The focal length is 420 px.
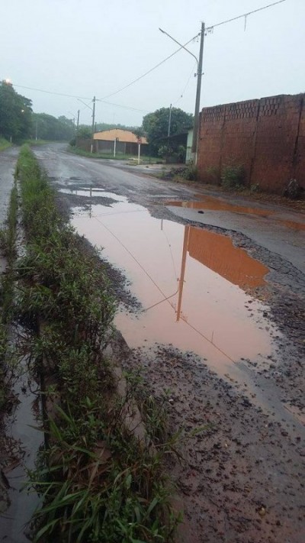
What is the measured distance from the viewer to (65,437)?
2.20 m

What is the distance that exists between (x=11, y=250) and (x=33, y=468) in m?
4.13

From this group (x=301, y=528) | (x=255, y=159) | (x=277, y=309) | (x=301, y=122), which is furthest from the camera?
(x=255, y=159)

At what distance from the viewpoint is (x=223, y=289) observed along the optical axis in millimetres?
5359

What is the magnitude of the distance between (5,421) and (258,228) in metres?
7.51

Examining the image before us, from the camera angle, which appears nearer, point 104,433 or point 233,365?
point 104,433

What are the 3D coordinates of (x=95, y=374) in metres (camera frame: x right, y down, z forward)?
(-0.38, 0.69, 2.79)

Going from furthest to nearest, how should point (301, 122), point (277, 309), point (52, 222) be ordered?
1. point (301, 122)
2. point (52, 222)
3. point (277, 309)

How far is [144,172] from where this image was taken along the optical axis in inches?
1048

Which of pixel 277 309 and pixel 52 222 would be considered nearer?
pixel 277 309

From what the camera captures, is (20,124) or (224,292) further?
(20,124)

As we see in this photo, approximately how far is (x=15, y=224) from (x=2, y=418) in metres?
5.47

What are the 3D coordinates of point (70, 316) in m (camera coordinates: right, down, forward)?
(-0.68, 0.37, 3.45)

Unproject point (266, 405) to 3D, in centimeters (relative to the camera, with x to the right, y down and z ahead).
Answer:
(80, 94, 293)

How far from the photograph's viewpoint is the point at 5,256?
5.90 meters

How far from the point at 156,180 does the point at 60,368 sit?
19161mm

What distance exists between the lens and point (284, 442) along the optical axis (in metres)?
2.57

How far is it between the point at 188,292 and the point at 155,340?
1.36 metres

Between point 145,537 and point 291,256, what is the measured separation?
580 centimetres

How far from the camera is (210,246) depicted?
7.48 meters

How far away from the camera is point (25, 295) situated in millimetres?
4020

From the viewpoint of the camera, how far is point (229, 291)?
527cm

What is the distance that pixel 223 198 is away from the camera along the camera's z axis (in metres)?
14.9
